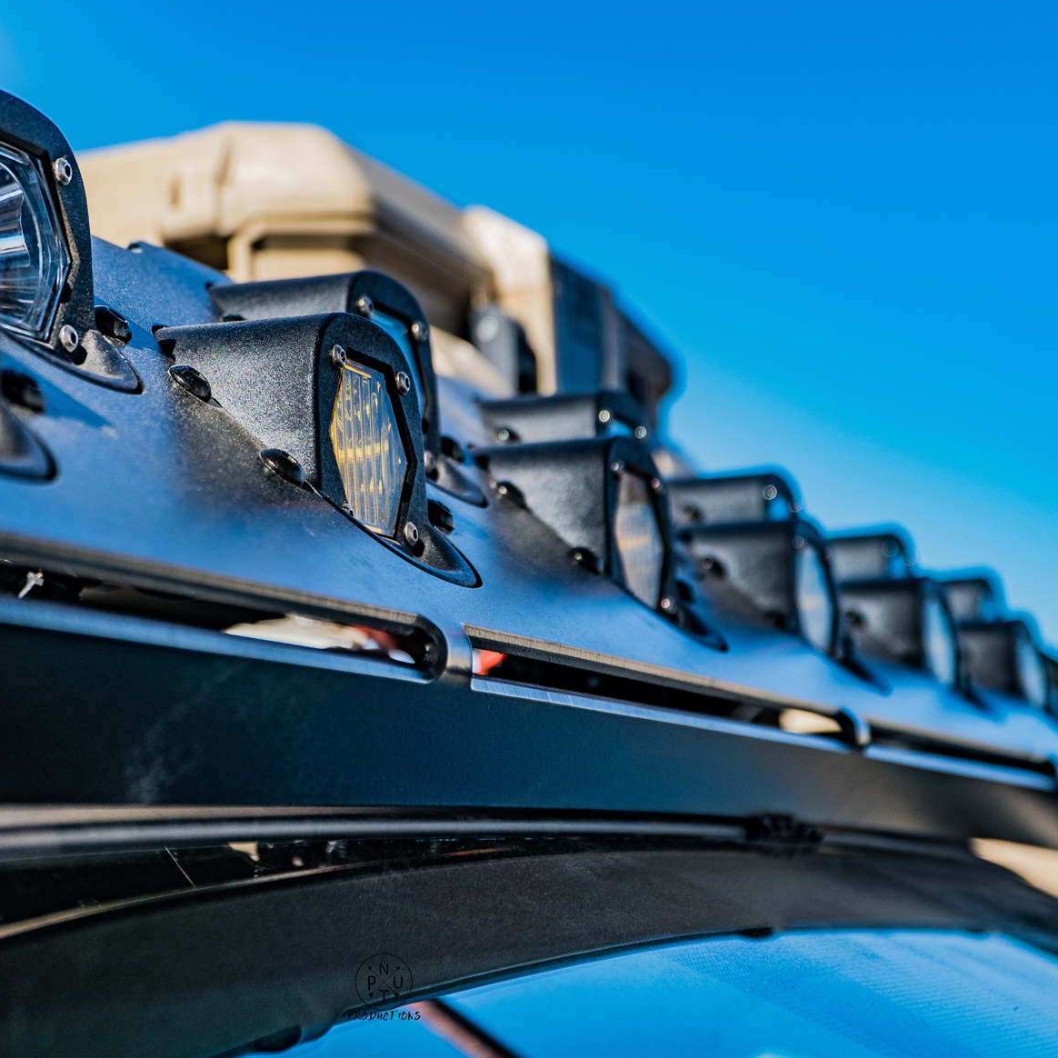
farther of the beige rooftop cargo box near x=375, y=231 and the clear lens light pod near x=19, y=237: The beige rooftop cargo box
